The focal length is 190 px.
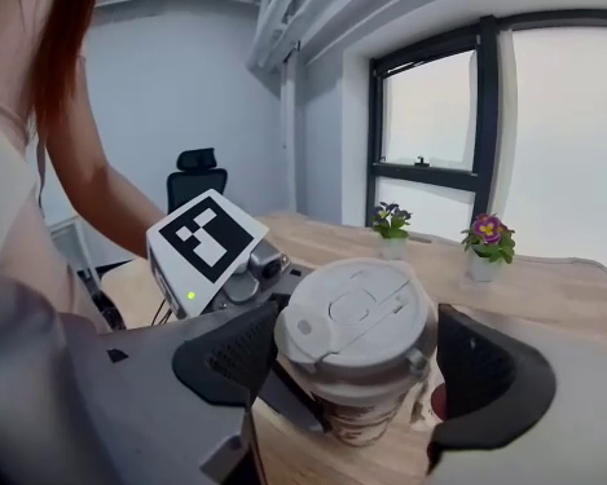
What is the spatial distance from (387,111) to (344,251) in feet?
4.27

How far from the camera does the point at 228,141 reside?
1.93 m

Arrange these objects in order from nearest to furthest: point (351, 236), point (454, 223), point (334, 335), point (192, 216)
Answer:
point (334, 335) → point (192, 216) → point (351, 236) → point (454, 223)

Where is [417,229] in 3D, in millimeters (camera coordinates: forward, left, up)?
(1258, -822, 77)

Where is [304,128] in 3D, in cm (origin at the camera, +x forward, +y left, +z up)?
(184.4, 3.0, 117.8)

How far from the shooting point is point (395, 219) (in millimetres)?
421

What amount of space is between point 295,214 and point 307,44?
167.5 centimetres

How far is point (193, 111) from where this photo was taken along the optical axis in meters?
1.67

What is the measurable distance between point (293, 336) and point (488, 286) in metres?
0.47

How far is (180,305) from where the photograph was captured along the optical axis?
13.1cm

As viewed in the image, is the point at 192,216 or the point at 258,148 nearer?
the point at 192,216

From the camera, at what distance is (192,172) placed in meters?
1.47

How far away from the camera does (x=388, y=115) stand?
1195mm

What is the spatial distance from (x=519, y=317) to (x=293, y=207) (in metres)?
2.05

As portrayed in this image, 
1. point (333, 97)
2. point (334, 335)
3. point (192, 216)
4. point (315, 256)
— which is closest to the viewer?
point (334, 335)

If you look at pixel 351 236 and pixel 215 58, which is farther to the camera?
pixel 215 58

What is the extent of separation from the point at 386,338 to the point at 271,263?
0.10 m

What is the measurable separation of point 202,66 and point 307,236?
2191 mm

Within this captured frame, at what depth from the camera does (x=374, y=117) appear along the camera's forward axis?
126.1 centimetres

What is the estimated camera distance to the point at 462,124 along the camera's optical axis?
2.382 ft

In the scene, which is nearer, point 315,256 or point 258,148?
point 315,256

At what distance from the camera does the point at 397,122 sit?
3.738ft

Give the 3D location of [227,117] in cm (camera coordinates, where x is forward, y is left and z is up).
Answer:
(182.1, 87.1, 127.4)
